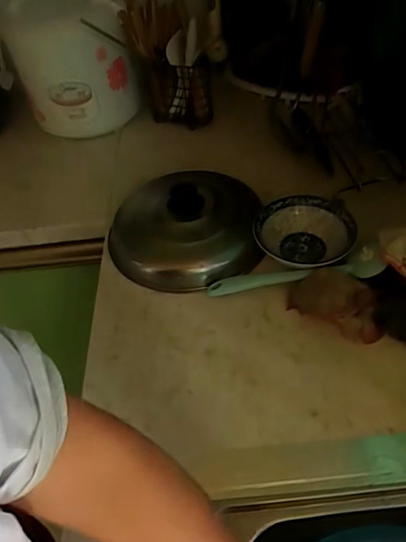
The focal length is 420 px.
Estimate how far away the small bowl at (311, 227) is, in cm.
64.8
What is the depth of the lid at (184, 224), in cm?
68.7
